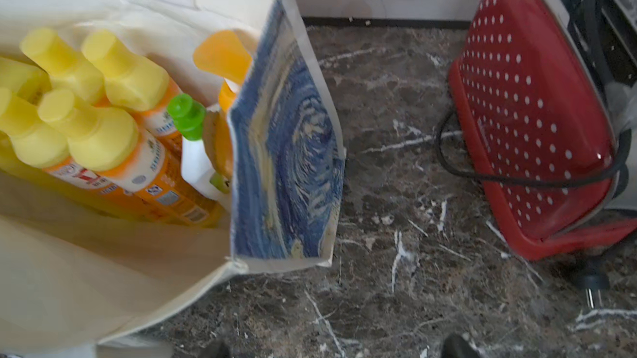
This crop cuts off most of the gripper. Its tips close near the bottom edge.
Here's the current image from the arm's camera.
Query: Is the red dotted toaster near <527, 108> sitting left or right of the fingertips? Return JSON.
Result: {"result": "right"}
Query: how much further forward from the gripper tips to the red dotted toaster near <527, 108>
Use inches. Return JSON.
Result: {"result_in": 9}
